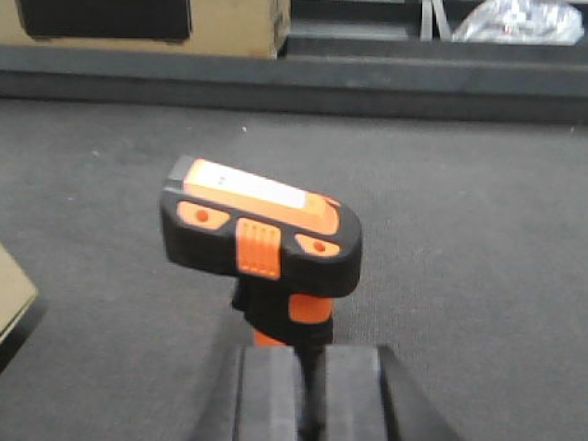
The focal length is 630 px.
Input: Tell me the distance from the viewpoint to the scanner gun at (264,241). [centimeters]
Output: 30 centimeters
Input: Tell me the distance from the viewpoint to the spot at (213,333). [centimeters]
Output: 49 centimeters
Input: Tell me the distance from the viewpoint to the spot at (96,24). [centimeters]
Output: 92 centimeters
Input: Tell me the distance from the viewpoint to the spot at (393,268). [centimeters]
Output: 56 centimeters
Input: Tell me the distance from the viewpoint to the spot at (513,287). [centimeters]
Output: 53 centimeters
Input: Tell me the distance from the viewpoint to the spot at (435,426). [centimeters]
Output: 9 centimeters
